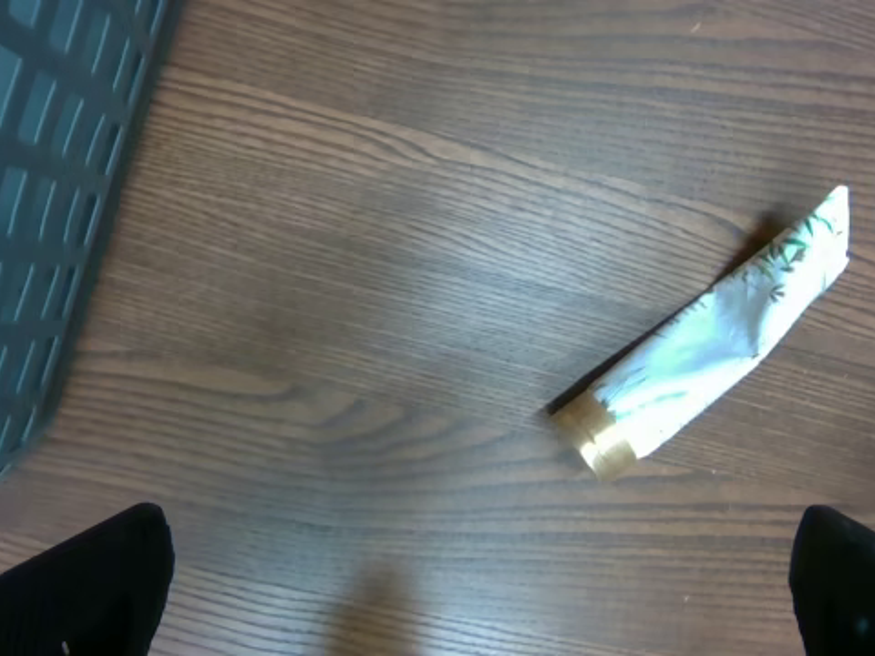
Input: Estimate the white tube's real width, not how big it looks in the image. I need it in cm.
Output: about 5.0 cm
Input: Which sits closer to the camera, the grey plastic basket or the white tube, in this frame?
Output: the grey plastic basket
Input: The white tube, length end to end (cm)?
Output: about 19.6 cm
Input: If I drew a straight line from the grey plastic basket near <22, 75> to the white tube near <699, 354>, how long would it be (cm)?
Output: about 33.2 cm
